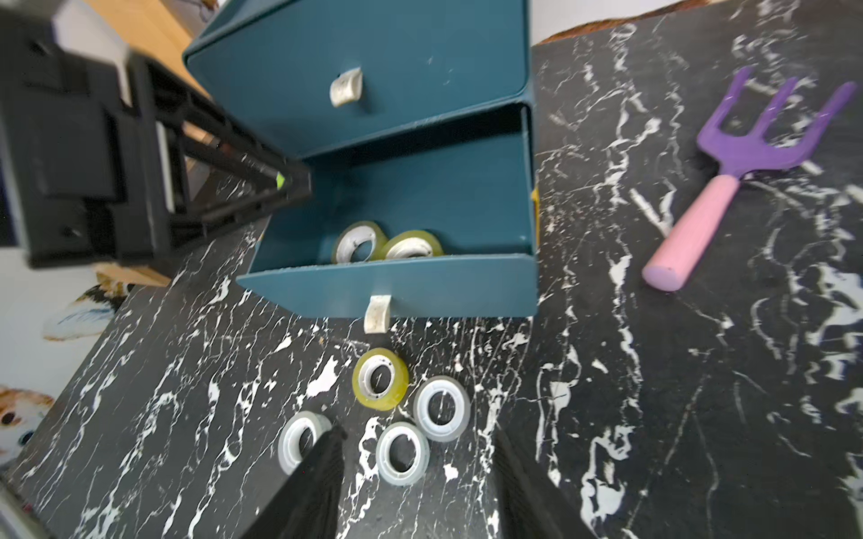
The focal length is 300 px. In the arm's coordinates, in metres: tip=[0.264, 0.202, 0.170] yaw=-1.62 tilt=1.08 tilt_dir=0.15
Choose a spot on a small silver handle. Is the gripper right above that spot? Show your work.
Small silver handle: pixel (376, 315)
Where the gripper would land: (496, 468)
Gap right in the image ≈ -0.043 m
Gap up in the image ≈ 0.068 m
Image right, in the arm's axes = (cos(yaw), sin(yaw)) = (cos(-1.62), sin(-1.62)) = (-0.049, -0.999)
Image up, in the arm's axes = (-sin(yaw), cos(yaw)) = (0.999, -0.049)
Move = gap right · image right + gap up · image up = -0.043 · (-0.049, -0.999) + 0.068 · (0.999, -0.049) = (0.070, 0.040) m
Target = tip + move = (0.264, 0.202) + (0.070, 0.040) = (0.334, 0.242) m
Length of the move = √(0.070² + 0.040²) = 0.081 m
Lined up (within 0.02 m)? 0.081 ≥ 0.02, so no
